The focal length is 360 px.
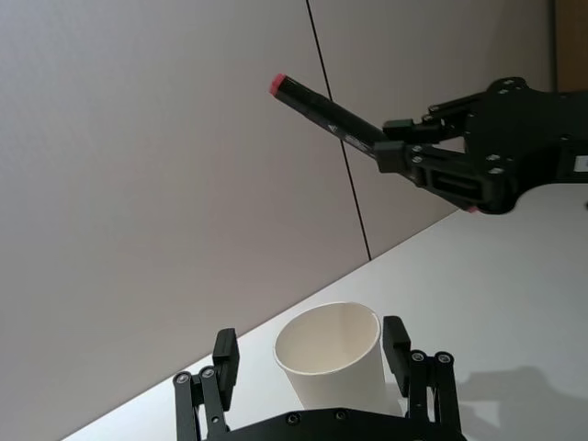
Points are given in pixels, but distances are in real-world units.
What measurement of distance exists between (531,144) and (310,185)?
0.395m

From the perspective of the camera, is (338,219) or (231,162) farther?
(338,219)

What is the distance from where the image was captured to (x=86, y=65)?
38.3cm

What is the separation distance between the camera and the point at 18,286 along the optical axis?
1.260ft

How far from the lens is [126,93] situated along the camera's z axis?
1.333 ft

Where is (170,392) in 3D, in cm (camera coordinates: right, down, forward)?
(-15.8, 22.4, 45.4)

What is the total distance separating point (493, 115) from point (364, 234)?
0.445 meters

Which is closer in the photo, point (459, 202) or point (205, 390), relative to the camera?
point (205, 390)

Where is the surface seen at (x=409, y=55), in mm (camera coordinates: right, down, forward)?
(186, -261, 589)

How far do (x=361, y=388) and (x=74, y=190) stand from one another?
14.01 inches

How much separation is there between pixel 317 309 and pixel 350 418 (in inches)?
8.08

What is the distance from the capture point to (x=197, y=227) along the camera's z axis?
473mm

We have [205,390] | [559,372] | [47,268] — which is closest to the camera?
[205,390]

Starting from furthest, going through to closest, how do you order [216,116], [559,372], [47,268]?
[216,116], [47,268], [559,372]

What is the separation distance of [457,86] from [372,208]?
0.915ft

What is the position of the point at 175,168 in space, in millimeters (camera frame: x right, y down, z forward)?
(-149, -58, 446)

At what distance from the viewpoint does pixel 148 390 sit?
1.531 feet

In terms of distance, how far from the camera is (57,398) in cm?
41.9

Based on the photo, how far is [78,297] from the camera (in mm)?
415

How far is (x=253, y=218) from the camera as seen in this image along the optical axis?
1.670ft

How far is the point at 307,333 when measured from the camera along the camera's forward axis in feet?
1.050

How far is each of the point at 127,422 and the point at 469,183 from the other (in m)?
0.457

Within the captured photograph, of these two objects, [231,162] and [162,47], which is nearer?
[162,47]
